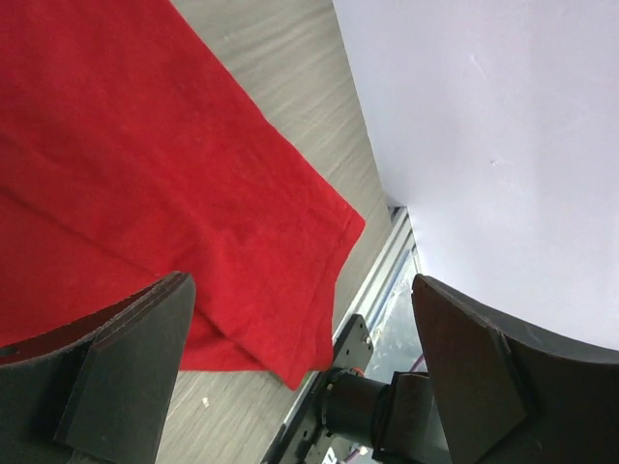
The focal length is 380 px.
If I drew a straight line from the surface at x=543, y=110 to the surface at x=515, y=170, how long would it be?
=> 8.1 centimetres
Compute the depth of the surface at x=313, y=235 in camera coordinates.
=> 36.5 centimetres
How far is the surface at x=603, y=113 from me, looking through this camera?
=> 39.6 centimetres
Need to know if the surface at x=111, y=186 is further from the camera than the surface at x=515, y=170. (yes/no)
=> no
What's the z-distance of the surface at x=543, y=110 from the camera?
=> 42.0 centimetres
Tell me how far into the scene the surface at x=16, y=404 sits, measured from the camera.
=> 5.8 centimetres
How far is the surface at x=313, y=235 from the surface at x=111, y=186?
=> 19.5 centimetres
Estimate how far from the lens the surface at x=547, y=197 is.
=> 48.0 centimetres
